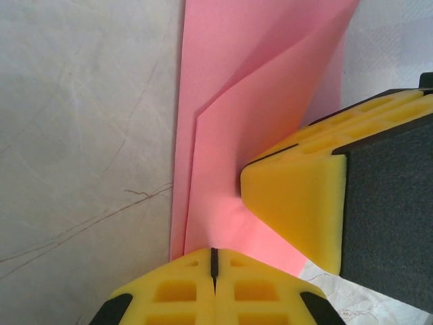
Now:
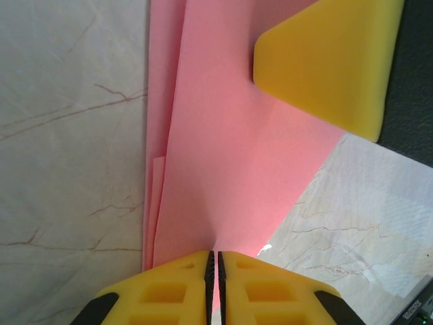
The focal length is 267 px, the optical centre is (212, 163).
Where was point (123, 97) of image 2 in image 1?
[146, 196]
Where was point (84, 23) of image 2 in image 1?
[116, 147]
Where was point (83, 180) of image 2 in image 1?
[116, 268]
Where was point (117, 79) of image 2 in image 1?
[141, 183]
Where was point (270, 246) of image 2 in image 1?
hidden
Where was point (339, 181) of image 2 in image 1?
hidden
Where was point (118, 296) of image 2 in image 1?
on the gripper
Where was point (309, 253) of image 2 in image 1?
hidden
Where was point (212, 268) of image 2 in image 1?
on the gripper
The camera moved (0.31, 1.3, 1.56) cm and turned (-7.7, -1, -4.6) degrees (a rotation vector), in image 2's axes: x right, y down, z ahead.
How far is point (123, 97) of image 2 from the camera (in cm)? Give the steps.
In image 1: (146, 196)
Lens distortion: small
Without the rotation = (146, 196) rotated by (7.7, 1, 4.6) degrees = (150, 155)
Shift in y = 155 − 97 = 58 px
Pixels from centre = 155 − 163 = -8 px
Depth = (focal length × move down − pixels from centre × move ahead) ÷ shift = (267 × 1.3 − (-8) × 1.56) ÷ 58 = (347.1 − (-12.48)) ÷ 58 = 359.58 ÷ 58 = 6.2 cm
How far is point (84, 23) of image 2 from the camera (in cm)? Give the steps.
In image 1: (116, 147)
Lens distortion: small
Without the rotation = (116, 147) rotated by (7.7, 1, 4.6) degrees = (123, 103)
Shift in y = 103 − 23 = 80 px
Pixels from centre = 103 − 163 = -60 px
Depth = (focal length × move down − pixels from centre × move ahead) ÷ shift = (267 × 1.3 − (-60) × 1.56) ÷ 80 = (347.1 − (-93.6)) ÷ 80 = 440.7 ÷ 80 = 5.5 cm
